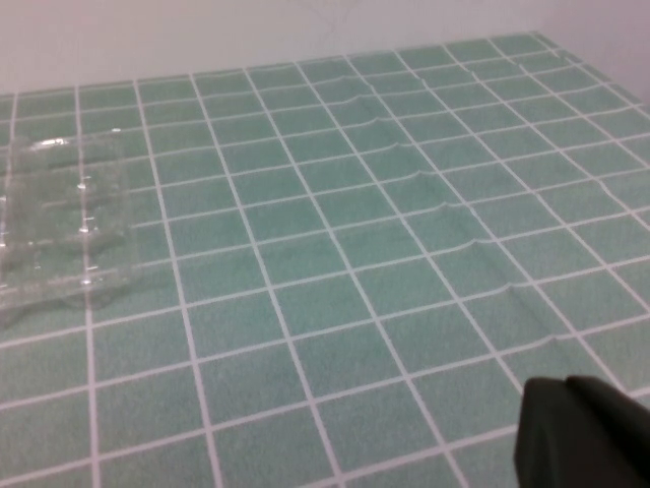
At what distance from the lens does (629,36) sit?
26.56 inches

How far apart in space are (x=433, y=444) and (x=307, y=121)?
0.311 meters

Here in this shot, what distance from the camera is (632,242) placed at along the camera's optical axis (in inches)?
16.37

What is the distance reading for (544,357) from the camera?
337mm

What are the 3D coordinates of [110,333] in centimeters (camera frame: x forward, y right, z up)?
(33.5, -11.5, -4.1)

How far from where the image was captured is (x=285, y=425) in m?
0.297

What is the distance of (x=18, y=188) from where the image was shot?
1.415 feet

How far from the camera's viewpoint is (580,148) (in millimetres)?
505

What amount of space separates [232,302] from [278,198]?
10.6 cm

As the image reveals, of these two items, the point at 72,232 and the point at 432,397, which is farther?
the point at 72,232

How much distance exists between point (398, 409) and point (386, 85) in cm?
35.8

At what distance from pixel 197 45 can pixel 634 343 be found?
0.434 metres

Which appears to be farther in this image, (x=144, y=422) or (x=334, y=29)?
(x=334, y=29)

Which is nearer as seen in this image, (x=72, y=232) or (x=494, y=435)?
(x=494, y=435)

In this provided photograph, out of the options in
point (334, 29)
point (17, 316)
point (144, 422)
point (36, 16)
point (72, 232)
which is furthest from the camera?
point (334, 29)

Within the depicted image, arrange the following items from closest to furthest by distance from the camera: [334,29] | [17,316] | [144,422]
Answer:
[144,422]
[17,316]
[334,29]

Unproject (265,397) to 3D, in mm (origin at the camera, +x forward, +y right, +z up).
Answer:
(308, -29, -70)

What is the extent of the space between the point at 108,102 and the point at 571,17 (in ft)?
1.598

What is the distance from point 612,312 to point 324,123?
27.0 centimetres

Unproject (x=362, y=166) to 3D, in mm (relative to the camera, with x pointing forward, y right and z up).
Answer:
(472, 30, 70)

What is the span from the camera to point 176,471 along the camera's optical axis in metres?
0.277

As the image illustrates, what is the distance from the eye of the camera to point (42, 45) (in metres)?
0.522

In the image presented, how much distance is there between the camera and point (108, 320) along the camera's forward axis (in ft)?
1.121
